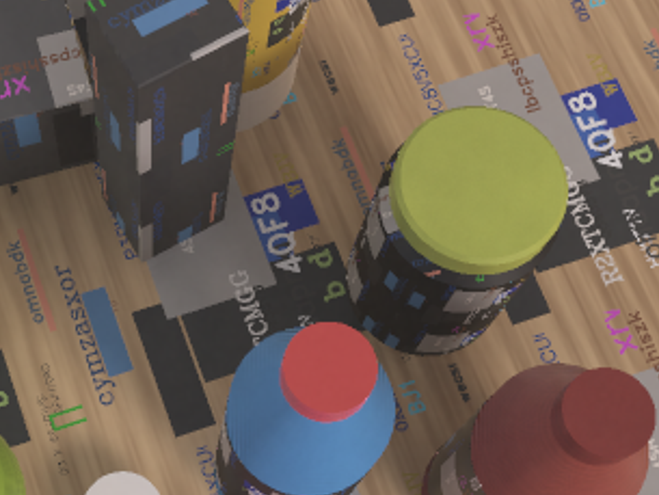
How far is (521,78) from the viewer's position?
0.660 meters

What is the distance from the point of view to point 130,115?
1.554 feet

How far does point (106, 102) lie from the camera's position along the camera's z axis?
0.499 meters

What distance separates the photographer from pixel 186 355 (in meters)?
0.590

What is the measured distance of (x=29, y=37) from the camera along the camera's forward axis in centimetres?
56.4

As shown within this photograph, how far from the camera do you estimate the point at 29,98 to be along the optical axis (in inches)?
21.81

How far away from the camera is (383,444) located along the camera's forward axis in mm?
464
